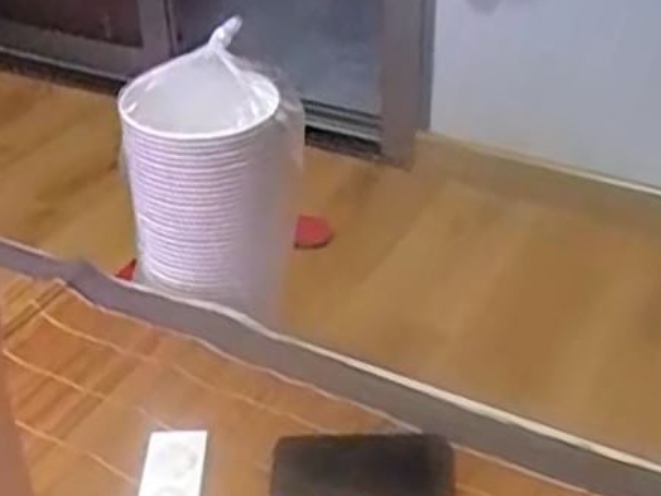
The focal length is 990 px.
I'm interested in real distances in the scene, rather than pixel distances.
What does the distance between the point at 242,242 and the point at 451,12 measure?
5.008ft

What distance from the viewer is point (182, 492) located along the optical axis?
0.81 meters

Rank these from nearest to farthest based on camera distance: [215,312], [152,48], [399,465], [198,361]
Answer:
[399,465]
[198,361]
[215,312]
[152,48]

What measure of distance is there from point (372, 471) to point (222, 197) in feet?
1.22

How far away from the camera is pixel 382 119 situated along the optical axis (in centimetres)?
217.0

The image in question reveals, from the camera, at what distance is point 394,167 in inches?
81.09

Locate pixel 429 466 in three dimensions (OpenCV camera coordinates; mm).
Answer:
(80, 178, 807)

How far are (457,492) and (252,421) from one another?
198mm

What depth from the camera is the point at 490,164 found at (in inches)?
72.24

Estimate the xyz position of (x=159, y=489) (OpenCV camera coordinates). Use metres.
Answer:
(-0.138, 0.195, 0.803)

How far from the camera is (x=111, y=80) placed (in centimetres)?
253.7

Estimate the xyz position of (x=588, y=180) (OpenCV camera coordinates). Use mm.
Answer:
(414, -108, 1596)

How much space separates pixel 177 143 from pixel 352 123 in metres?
1.27

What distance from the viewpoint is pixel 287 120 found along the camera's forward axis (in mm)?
1054

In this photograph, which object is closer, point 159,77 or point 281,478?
point 281,478

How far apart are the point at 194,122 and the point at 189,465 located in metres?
0.35

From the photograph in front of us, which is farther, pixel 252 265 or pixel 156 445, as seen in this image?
pixel 252 265

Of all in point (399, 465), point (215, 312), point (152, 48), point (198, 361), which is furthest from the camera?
point (152, 48)

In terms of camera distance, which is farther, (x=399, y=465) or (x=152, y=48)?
(x=152, y=48)

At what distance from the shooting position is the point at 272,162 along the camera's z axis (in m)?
1.08

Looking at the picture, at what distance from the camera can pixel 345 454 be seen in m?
0.84

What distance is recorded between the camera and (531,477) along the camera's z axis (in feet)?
2.62

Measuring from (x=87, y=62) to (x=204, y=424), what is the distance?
1.87 meters
